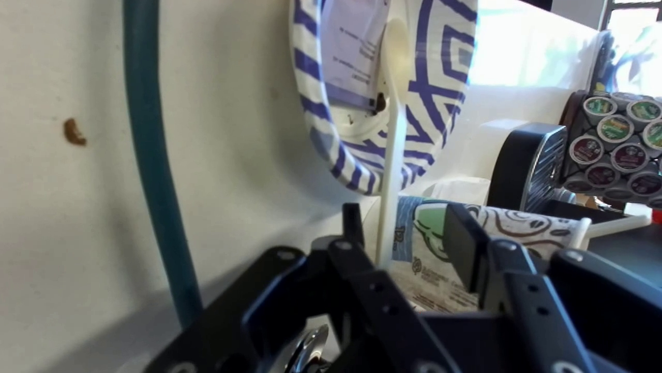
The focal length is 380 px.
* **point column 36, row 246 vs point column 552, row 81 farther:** Point column 552, row 81
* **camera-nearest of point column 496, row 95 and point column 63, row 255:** Point column 63, row 255
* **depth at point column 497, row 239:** 13 cm
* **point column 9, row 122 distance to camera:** 10 cm
